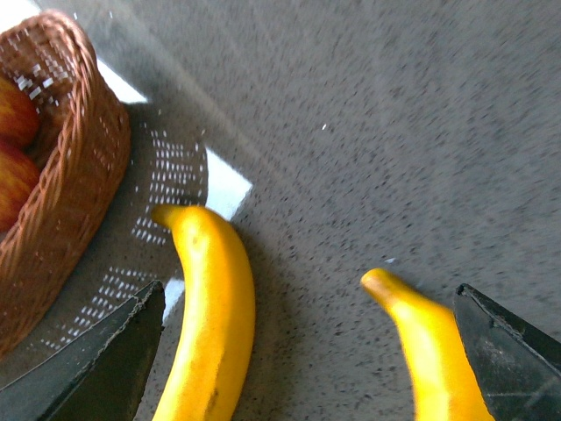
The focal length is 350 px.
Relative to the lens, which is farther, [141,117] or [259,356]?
[141,117]

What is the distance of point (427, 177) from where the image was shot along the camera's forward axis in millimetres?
205

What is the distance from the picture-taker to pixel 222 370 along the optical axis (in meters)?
0.182

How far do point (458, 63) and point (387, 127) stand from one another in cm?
5.9

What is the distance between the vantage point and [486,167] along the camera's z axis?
19.5 cm

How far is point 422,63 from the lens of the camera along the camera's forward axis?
0.228m

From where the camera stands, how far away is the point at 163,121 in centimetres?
30.1

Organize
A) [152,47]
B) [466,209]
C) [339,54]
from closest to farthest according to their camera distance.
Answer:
[466,209] < [339,54] < [152,47]

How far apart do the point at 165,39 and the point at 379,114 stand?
22.8 cm

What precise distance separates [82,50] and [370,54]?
0.661ft

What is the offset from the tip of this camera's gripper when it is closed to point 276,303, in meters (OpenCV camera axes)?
(-0.010, 0.033, 0.118)

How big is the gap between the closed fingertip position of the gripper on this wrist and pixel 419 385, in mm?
93

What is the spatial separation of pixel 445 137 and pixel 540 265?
3.38 inches

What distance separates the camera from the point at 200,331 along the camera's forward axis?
188 mm

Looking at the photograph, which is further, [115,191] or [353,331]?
[115,191]

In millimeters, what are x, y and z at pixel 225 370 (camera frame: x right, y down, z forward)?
(-29, 82, 183)

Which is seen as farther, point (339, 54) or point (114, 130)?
point (114, 130)

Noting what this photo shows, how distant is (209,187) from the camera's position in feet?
0.865

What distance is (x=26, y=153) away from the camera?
0.325 meters

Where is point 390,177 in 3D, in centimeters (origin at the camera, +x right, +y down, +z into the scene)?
(6.8, -2.3, 21.4)

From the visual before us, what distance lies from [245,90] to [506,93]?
0.179 metres

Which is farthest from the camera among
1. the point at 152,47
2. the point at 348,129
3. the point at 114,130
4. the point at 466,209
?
the point at 152,47

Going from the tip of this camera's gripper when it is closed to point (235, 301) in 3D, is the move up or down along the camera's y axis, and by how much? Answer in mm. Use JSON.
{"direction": "down", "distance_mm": 26}

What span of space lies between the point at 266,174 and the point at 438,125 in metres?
0.115

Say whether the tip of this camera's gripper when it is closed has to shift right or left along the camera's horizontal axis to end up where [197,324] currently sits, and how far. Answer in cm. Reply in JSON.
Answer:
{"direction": "left", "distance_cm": 5.3}

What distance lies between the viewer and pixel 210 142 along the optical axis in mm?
275

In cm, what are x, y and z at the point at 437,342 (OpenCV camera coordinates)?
(7.0, 5.7, 15.5)
